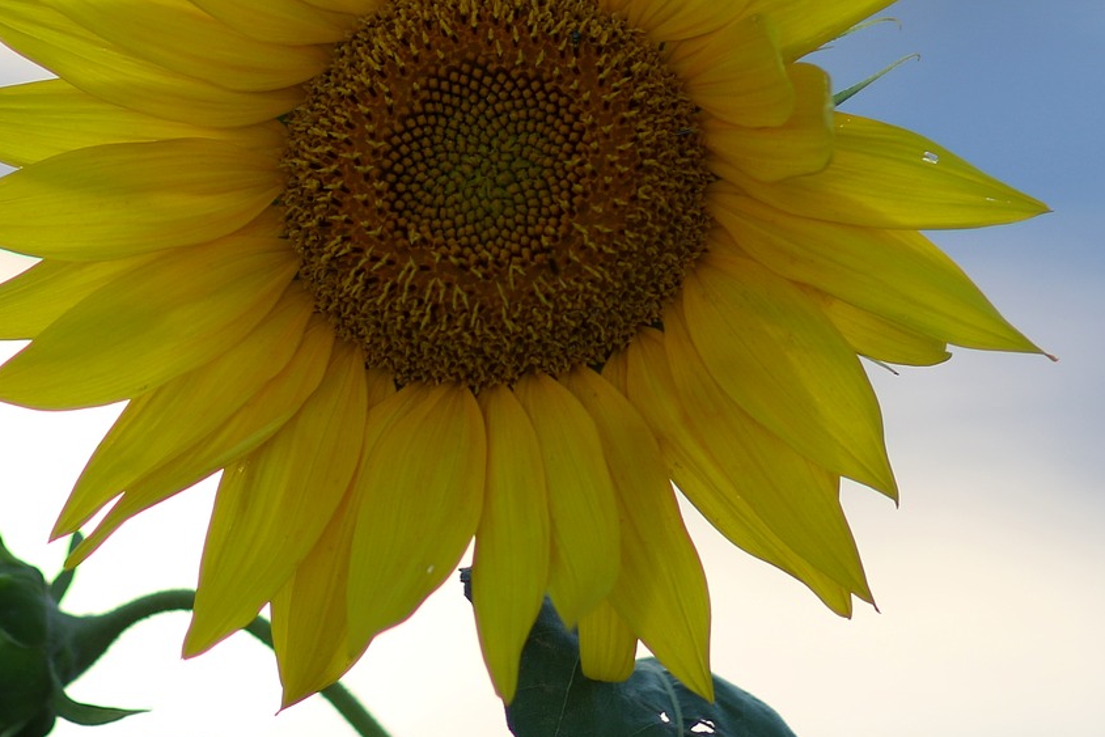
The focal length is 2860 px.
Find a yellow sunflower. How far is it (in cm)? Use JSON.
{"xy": [471, 185], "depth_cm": 36.0}
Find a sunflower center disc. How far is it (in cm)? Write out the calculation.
Pixel: (495, 183)
Edges: (289, 233), (699, 134)
Apparent size = √((699 - 289)² + (233 - 134)²) = 422 px
Real size ≈ 5.3 cm
Distance from the camera = focal length · real size / apparent size = 2860 · 5.3 / 422 = 35.9 cm
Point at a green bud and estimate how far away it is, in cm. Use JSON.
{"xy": [5, 656], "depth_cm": 37.6}
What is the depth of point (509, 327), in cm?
36.2
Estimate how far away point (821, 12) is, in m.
0.329
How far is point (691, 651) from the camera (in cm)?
34.1
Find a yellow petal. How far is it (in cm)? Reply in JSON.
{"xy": [125, 198], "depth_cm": 35.4}
